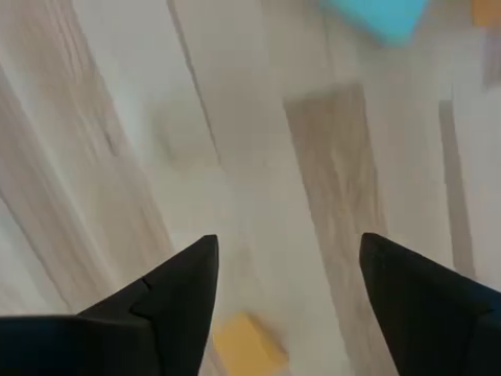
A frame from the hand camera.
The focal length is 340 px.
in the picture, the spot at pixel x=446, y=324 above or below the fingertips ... below
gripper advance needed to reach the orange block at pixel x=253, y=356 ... 7.5 cm
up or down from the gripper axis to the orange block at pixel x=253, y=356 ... down
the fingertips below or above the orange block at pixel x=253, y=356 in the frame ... above
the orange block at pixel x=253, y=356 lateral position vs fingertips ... 1.4 cm left
